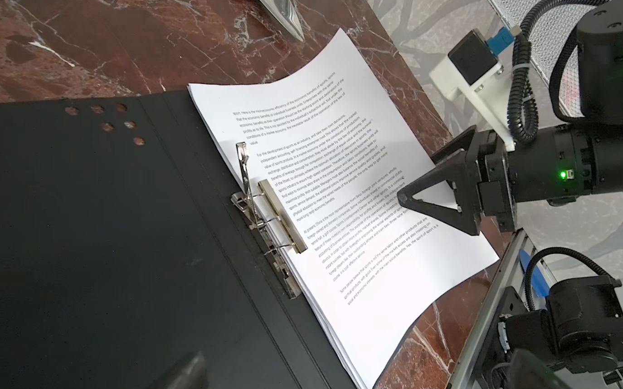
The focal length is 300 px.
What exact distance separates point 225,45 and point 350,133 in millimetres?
176

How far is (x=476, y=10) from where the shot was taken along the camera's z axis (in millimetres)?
581

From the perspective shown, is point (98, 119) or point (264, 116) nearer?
point (98, 119)

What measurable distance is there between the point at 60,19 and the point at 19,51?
4.5cm

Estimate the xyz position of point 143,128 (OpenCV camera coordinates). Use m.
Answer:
(-0.131, -0.049, 0.268)

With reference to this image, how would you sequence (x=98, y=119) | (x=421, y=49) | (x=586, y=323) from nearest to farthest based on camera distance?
(x=98, y=119) → (x=586, y=323) → (x=421, y=49)

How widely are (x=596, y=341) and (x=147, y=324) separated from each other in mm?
420

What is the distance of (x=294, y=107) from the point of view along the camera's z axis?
0.372m

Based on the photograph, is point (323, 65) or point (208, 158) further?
point (323, 65)

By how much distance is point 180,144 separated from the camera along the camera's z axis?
27.8cm

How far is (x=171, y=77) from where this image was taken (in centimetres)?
30.7

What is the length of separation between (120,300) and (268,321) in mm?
98

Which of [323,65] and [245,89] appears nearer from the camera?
[245,89]

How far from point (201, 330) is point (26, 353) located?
8.3 cm

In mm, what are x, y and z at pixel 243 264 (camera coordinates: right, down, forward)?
(-53, 53, 260)

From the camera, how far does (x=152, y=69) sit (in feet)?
0.982

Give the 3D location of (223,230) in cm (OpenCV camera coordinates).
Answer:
(-6.9, 2.8, 26.4)

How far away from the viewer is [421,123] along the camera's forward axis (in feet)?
1.852

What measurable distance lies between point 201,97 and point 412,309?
0.982 ft

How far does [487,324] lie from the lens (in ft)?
1.296

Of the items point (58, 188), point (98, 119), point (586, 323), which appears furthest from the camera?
point (586, 323)

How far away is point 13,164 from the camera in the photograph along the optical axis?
215 mm

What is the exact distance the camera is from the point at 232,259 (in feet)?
0.846
